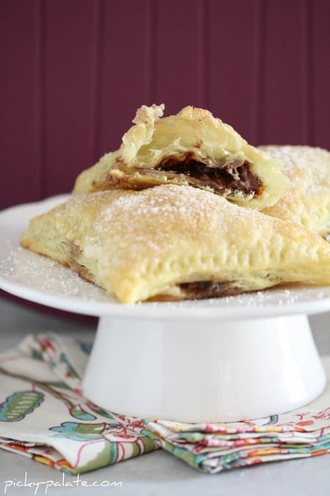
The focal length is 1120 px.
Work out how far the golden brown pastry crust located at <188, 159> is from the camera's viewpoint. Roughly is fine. Approximately 54 centimeters
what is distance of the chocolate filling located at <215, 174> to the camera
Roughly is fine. Approximately 55 centimeters
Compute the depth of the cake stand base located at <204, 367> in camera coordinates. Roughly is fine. Approximately 53 centimeters
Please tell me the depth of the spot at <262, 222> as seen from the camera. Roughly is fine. Approximately 51 centimeters
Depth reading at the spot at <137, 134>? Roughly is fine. Approximately 53 centimeters
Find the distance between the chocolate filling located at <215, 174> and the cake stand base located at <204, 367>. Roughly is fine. Approximately 9 centimeters
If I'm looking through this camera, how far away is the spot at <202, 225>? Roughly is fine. Approximately 50 centimeters
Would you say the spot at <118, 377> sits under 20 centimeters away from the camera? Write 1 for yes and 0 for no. 0
